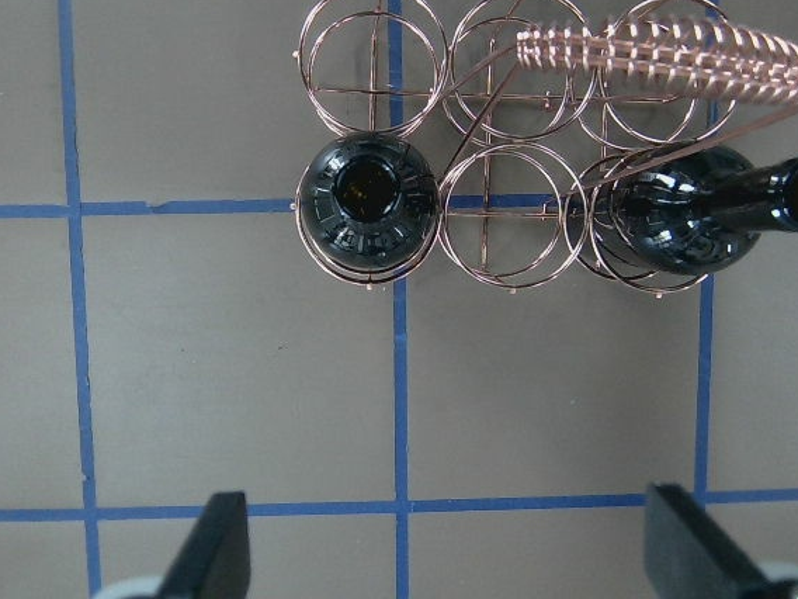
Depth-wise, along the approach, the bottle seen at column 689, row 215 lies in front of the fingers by 6.5 inches.
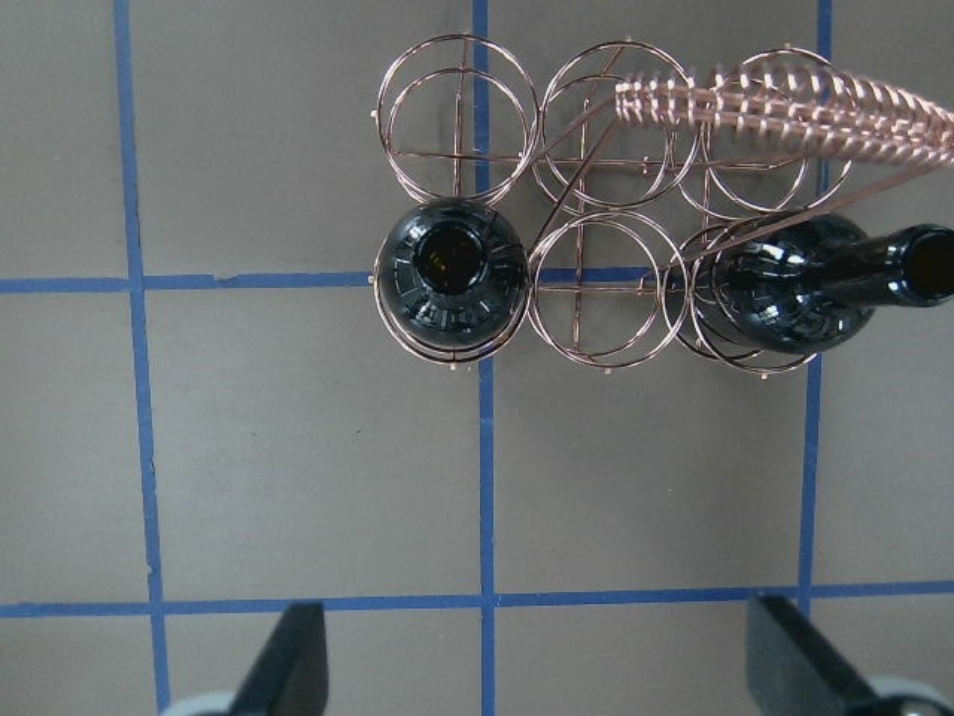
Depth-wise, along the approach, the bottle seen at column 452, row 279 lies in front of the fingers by 3.2 inches.
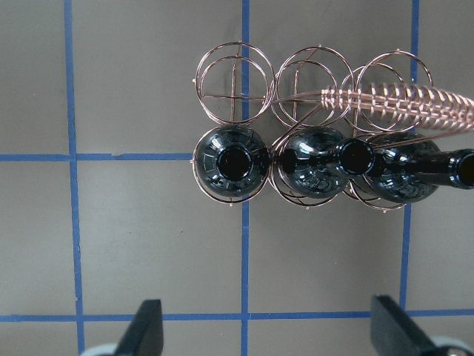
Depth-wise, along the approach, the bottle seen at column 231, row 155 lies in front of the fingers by 3.2 inches.
